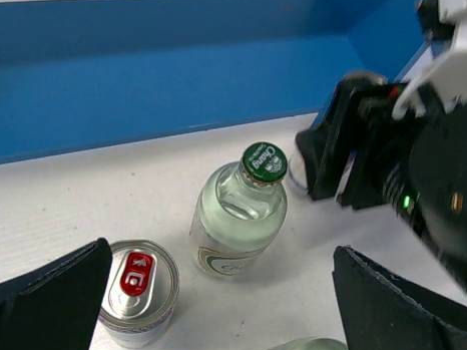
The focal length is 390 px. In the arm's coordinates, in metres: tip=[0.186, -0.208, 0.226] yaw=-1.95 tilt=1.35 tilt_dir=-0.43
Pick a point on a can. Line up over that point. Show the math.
Can: at (142, 288)
Where the gripper would land: (169, 334)
Offset right in the image ≈ -0.027 m
Offset up in the image ≈ 0.004 m
Image right, in the arm's axes = (cos(yaw), sin(yaw)) = (cos(-1.95), sin(-1.95)) = (-0.370, -0.929)
Image up, in the arm's axes = (-sin(yaw), cos(yaw)) = (0.929, -0.370)
Move = offset right × image right + offset up × image up = -0.027 × (-0.370, -0.929) + 0.004 × (0.929, -0.370) = (0.014, 0.024) m
New position = tip + move = (0.186, -0.208) + (0.014, 0.024) = (0.200, -0.184) m
Length of the move = √(0.014² + 0.024²) = 0.028 m
Lined up before the move (within 0.02 m)? 0.028 ≥ 0.02, so no
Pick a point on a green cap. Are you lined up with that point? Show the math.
Green cap: at (265, 163)
Where the gripper would land: (169, 334)
Offset right in the image ≈ 0.034 m
Offset up in the image ≈ 0.073 m
Image right, in the arm's axes = (cos(yaw), sin(yaw)) = (cos(-1.95), sin(-1.95)) = (-0.370, -0.929)
Image up, in the arm's axes = (-sin(yaw), cos(yaw)) = (0.929, -0.370)
Move = offset right × image right + offset up × image up = 0.034 × (-0.370, -0.929) + 0.073 × (0.929, -0.370) = (0.055, -0.059) m
New position = tip + move = (0.186, -0.208) + (0.055, -0.059) = (0.241, -0.267) m
Length of the move = √(0.055² + (-0.059)²) = 0.081 m
Lined up (within 0.02 m)? 0.081 ≥ 0.02, so no
